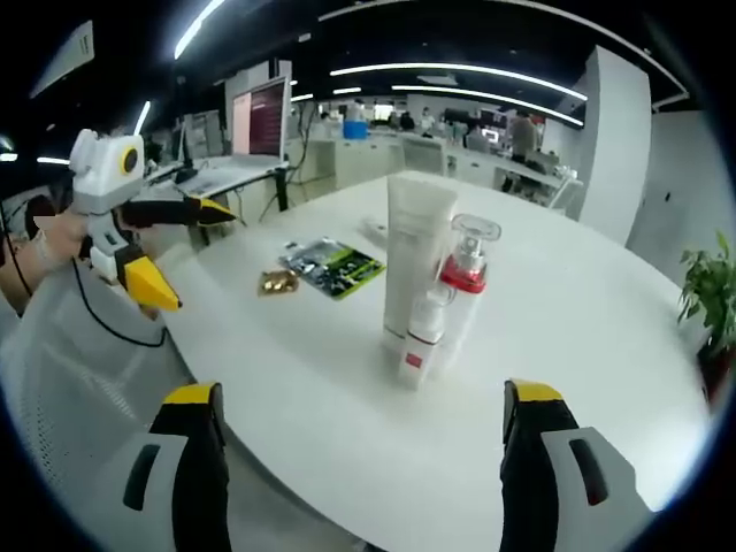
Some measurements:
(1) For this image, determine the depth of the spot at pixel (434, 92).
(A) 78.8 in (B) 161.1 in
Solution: B
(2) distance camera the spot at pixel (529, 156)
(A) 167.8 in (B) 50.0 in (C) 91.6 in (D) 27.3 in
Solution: C
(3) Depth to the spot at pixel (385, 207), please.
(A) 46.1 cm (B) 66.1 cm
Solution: B
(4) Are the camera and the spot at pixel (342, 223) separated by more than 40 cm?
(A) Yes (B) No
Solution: A
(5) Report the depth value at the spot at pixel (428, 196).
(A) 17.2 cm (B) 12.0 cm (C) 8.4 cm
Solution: A
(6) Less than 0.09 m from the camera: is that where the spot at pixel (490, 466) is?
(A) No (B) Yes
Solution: A
